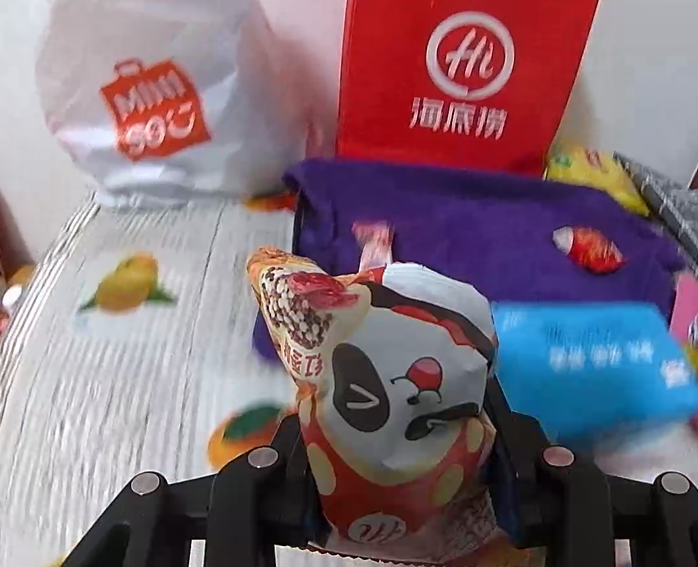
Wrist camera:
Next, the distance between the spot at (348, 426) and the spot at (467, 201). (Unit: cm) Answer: 36.0 cm
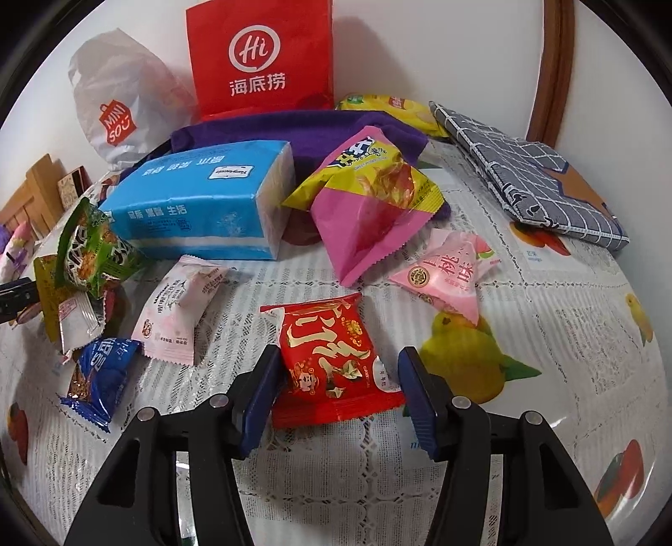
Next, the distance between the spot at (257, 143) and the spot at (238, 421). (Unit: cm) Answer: 17.8 cm
